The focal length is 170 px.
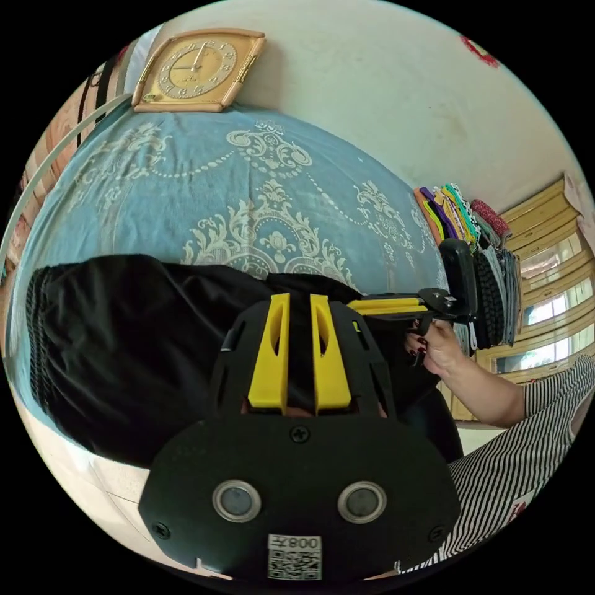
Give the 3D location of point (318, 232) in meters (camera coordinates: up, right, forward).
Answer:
(0.112, 0.029, 0.270)

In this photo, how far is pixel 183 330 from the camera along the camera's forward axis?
14.2cm

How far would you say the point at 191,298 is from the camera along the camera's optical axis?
14.3 cm

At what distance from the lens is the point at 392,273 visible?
0.34 metres

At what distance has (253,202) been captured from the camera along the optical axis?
0.23m

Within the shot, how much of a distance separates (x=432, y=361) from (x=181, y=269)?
1.078 ft

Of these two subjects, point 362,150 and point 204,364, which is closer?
point 204,364

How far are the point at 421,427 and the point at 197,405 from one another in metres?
0.44

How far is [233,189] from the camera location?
8.68 inches

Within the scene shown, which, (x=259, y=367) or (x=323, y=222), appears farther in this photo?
(x=323, y=222)

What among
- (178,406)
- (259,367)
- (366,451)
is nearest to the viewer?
(366,451)

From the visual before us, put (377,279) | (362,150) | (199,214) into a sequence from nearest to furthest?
(199,214)
(377,279)
(362,150)

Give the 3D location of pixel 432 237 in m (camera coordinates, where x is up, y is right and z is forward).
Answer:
(0.259, 0.531, 0.558)

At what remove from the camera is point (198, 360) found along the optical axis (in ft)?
0.47

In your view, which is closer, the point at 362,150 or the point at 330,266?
the point at 330,266

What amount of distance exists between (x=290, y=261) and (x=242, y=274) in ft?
0.25

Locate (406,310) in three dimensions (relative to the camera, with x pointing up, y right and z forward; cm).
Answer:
(-1.0, 12.0, 17.7)

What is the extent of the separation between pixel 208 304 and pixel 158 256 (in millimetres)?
92

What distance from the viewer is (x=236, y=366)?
73 millimetres

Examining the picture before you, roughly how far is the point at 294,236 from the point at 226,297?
0.14 m

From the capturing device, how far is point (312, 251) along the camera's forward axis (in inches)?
9.97

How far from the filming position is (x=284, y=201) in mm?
257

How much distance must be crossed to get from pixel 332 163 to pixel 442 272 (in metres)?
0.51
